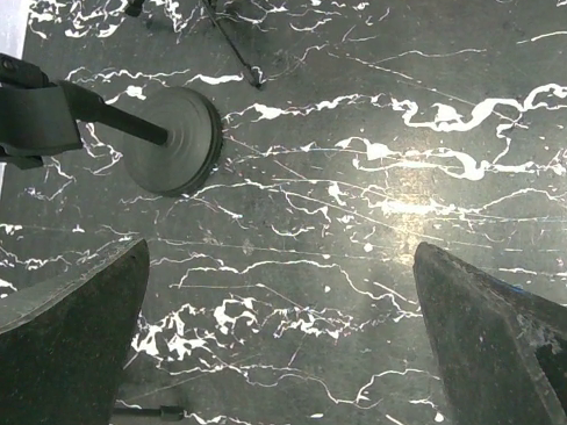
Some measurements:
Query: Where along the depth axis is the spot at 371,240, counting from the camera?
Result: approx. 37.4 centimetres
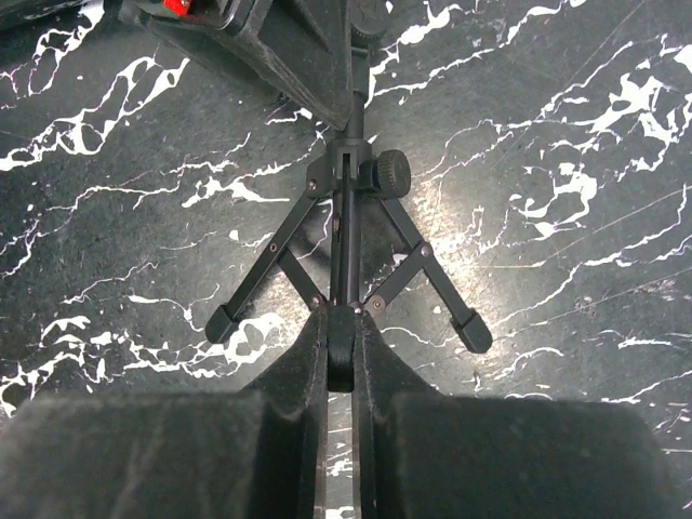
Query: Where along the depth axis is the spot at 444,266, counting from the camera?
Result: approx. 24.0 centimetres
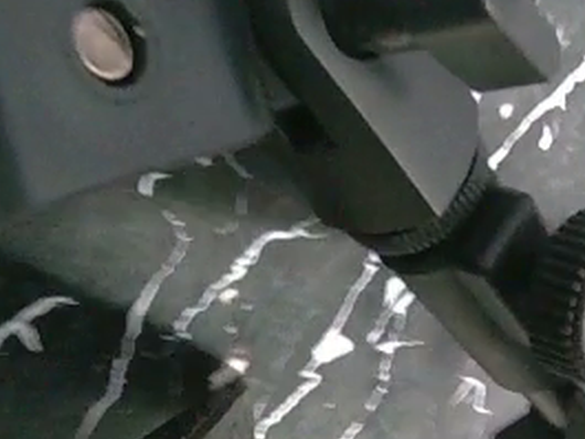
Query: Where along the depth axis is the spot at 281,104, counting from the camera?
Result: approx. 9.5 centimetres
